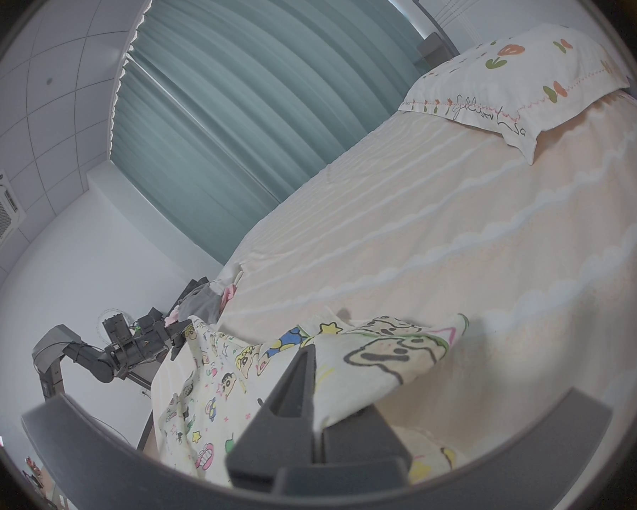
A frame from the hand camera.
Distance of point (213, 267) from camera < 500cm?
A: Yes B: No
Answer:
A
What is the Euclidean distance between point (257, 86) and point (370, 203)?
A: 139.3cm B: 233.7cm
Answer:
A
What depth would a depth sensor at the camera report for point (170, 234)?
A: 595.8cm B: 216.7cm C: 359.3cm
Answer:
B
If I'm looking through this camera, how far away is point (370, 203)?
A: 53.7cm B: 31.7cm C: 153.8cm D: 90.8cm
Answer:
B
